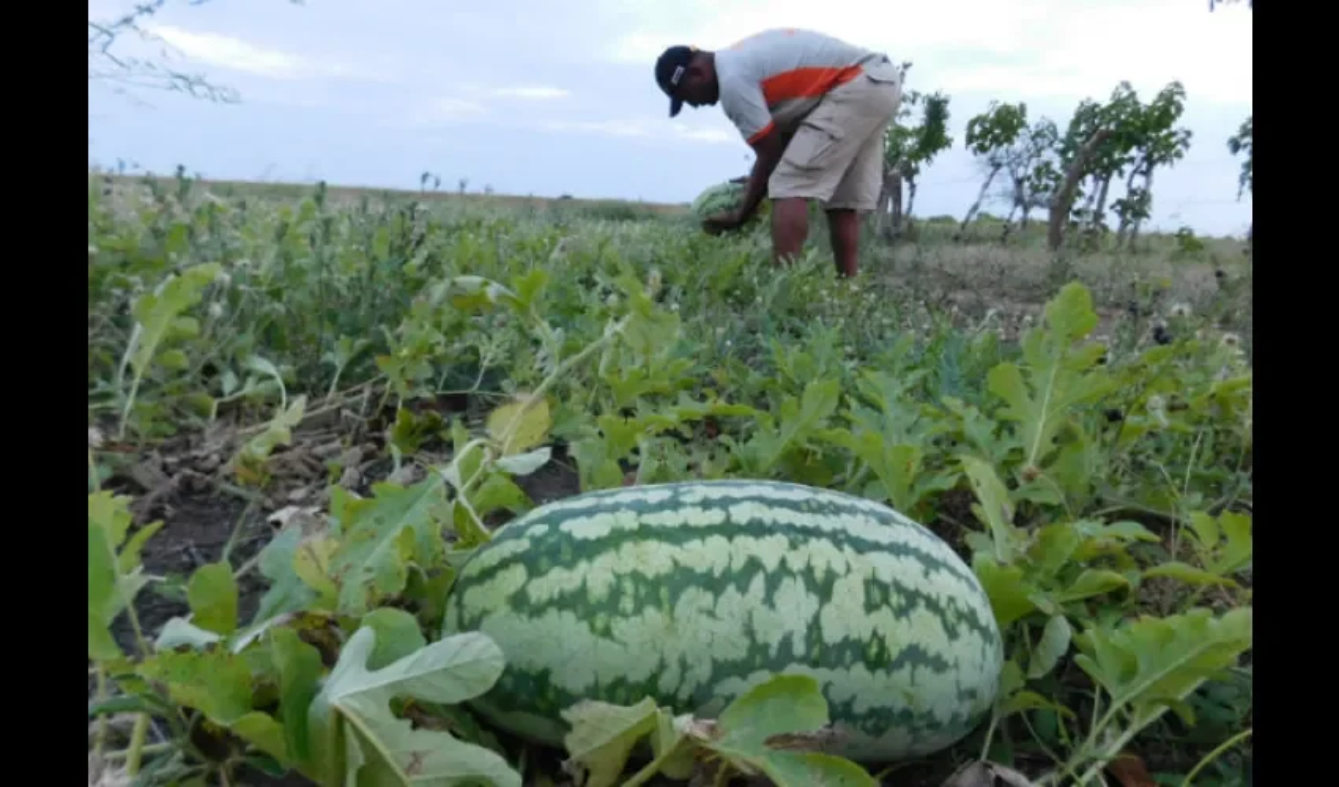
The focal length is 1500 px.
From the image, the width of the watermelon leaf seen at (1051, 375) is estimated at 0.1 metres.
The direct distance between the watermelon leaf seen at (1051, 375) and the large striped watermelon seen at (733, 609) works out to 0.4 metres.
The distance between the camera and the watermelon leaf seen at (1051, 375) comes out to 1.4 metres.
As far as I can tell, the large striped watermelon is 1.1 metres from the camera.
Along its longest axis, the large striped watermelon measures 0.4 metres.
